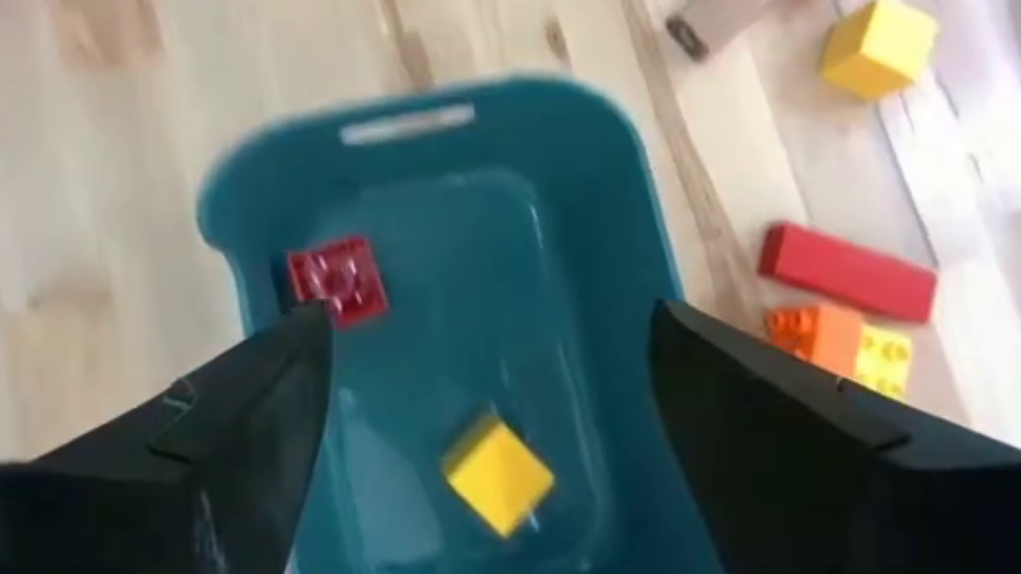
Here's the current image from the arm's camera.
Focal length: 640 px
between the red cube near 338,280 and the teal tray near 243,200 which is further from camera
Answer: the red cube
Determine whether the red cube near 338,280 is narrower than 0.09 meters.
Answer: yes
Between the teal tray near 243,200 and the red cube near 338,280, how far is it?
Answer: 5.8 centimeters
